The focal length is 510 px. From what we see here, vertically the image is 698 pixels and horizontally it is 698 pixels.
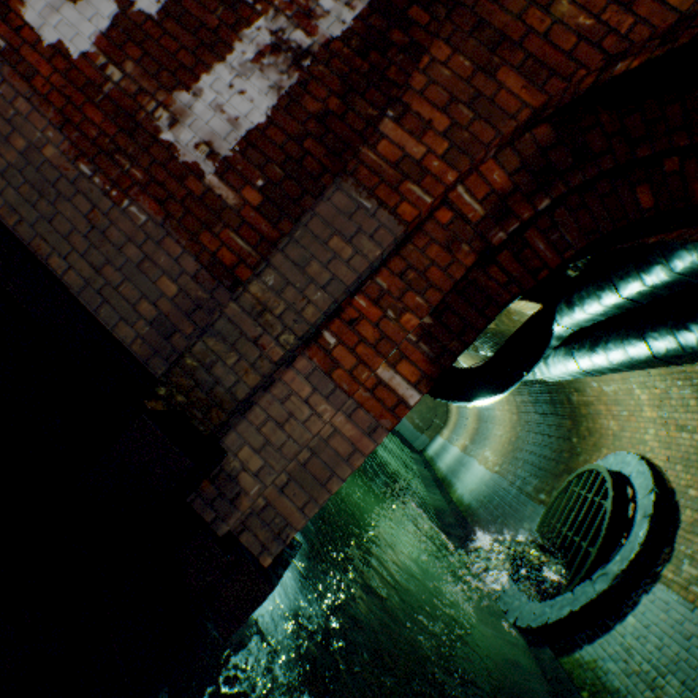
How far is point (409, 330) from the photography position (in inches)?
107

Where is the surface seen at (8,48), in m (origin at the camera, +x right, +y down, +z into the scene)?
(-2.23, -1.97, 3.22)

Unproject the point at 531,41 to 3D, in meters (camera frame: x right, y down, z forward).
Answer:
(0.91, -1.55, 2.55)

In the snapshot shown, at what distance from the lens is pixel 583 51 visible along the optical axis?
2490 millimetres

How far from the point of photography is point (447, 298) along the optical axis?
2.88m

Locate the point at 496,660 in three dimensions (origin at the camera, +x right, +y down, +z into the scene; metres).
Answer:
(1.89, 4.03, 6.69)

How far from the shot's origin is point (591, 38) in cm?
247

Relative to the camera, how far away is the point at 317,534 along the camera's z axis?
542cm

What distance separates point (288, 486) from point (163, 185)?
194cm

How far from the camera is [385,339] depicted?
273cm

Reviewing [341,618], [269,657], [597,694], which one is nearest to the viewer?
[269,657]

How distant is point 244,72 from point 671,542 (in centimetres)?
750

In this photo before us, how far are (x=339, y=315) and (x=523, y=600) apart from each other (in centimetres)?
755

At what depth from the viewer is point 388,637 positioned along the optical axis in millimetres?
5098

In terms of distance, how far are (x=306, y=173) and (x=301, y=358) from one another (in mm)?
1110

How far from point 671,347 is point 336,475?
376 cm

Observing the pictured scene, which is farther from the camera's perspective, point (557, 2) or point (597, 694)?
point (597, 694)

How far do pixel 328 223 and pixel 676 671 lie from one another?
5.92 metres

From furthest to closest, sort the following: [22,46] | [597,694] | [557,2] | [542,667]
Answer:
[542,667], [597,694], [22,46], [557,2]

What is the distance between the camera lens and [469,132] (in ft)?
8.68

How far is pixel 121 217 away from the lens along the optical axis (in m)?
3.03

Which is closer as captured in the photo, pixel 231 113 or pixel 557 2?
pixel 557 2

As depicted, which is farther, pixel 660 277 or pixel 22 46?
pixel 660 277
